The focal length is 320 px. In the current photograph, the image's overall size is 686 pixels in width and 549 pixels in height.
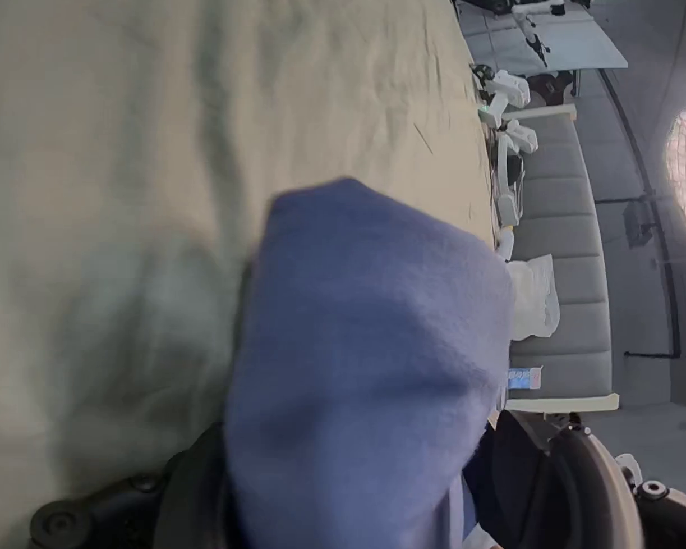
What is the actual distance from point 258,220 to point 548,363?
102.1 centimetres

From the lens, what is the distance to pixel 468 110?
1.930ft

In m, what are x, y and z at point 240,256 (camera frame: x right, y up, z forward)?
(-0.031, 0.005, 0.094)

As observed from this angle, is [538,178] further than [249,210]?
Yes

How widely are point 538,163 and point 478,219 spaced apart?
0.738 meters

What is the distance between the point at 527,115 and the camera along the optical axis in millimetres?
1051

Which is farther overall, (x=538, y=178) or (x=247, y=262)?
(x=538, y=178)

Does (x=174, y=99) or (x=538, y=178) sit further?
(x=538, y=178)

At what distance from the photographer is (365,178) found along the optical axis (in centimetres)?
16.7

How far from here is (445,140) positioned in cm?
35.6

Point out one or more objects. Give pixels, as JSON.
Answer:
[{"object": "rounded hump", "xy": [365, 373]}]

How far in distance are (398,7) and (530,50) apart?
10.005 feet

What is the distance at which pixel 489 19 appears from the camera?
2.535 meters

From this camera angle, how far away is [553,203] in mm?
925

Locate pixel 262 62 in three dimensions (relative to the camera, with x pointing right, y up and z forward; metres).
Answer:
(-0.034, 0.078, 0.101)

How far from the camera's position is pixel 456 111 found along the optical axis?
1.485ft

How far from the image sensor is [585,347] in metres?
0.771

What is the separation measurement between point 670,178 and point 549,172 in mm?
777
